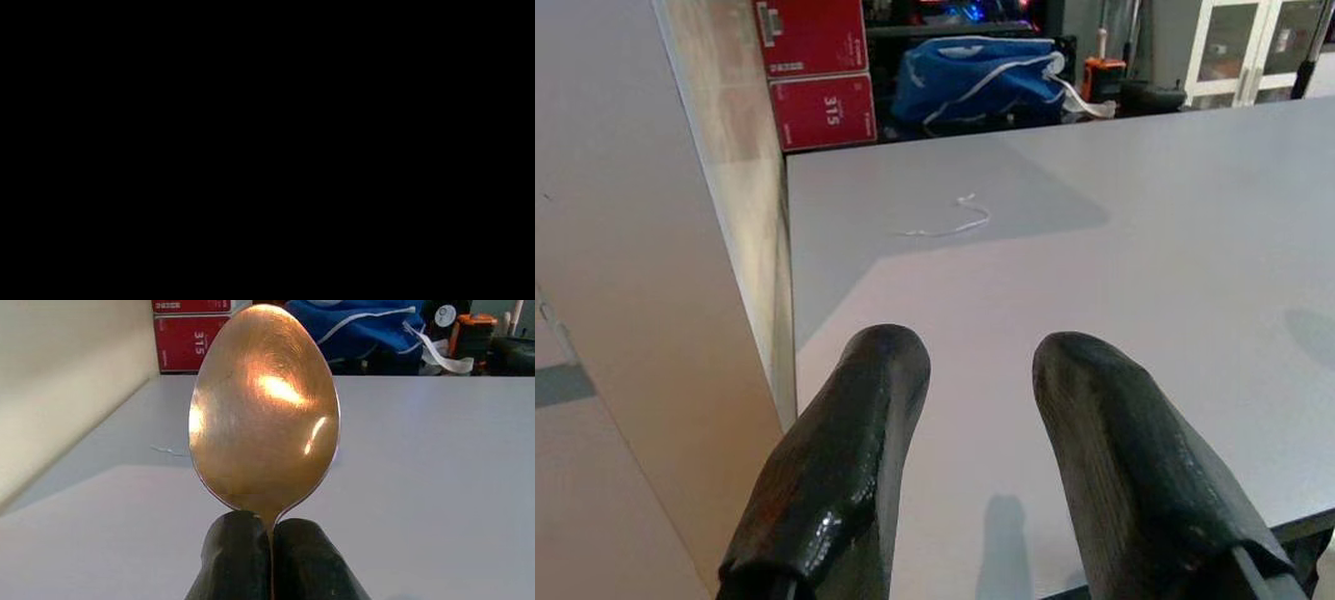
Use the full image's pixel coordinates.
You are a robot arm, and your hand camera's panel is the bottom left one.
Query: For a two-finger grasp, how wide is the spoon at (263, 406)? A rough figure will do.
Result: Roughly 4 cm.
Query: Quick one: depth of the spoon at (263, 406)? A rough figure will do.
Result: Somewhere near 12 cm.
